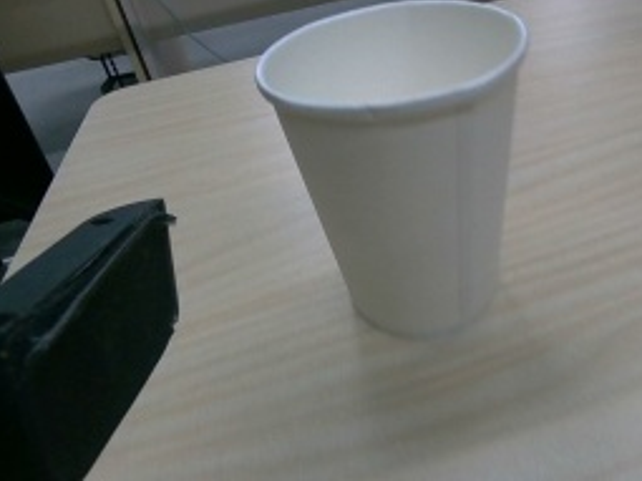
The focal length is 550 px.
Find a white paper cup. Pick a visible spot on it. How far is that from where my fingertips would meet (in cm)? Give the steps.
Where the fingertips would meet: pixel (432, 210), depth ≈ 11.2 cm
White paper cup: pixel (388, 81), depth ≈ 19.4 cm
Forward = object depth - fingertip depth = 19.4 - 11.2 = 8.2 cm
Right of the fingertips ≈ -0.8 cm
Down from the fingertips ≈ -4.1 cm
Straight-line distance = √(forward² + right² + down²) = √(8.2² + (-0.8)² + (-4.1)²) = 9.2 cm
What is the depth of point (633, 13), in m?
0.390
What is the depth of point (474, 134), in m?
0.135
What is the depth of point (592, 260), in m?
0.195
